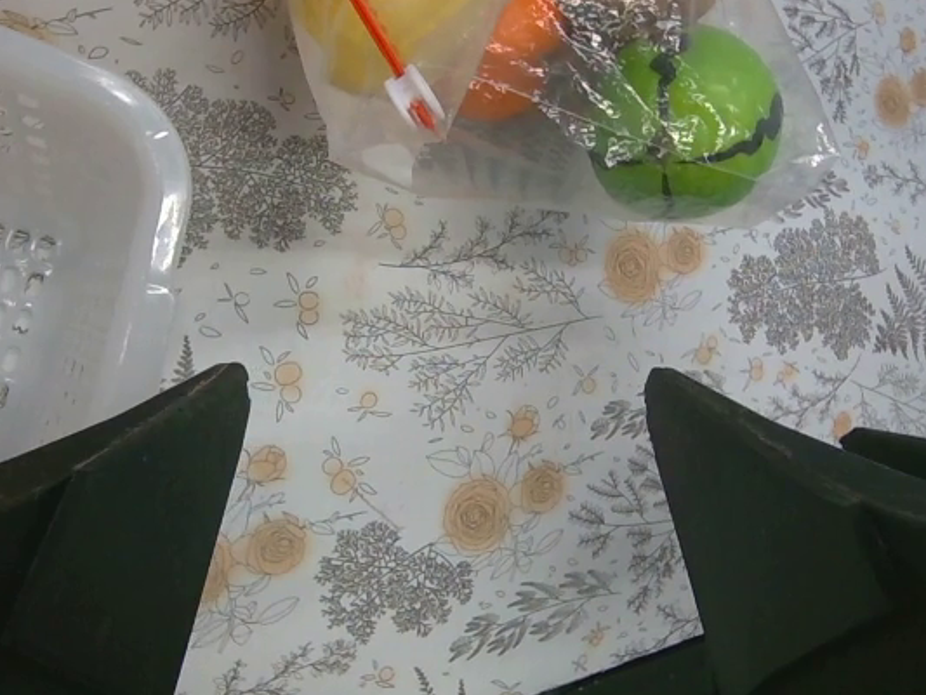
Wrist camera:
Question: Left or right in the image: which way should the green ball be moved to line up with the gripper?
Answer: left

Question: is the robot hand on the right or left of the bag seen at (567, 44) in this shot?
Answer: left

